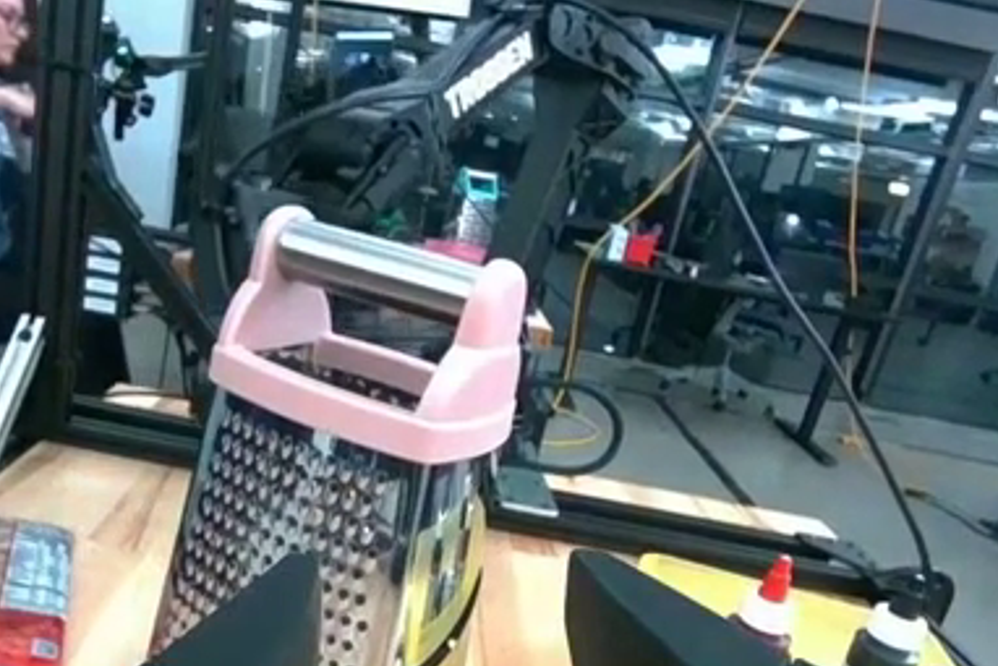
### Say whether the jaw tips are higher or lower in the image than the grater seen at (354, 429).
lower

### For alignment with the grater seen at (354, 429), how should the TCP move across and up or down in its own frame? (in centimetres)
left by 2.0 cm / down by 4.3 cm

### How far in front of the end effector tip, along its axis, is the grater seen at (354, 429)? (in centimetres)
19.1 cm

